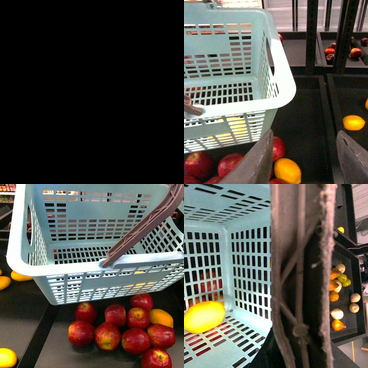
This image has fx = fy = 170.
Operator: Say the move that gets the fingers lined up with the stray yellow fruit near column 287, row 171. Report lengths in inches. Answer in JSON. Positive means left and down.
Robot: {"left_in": 0.7, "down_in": 12.4}
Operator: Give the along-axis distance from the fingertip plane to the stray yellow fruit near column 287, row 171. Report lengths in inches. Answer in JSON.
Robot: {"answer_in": 8.1}
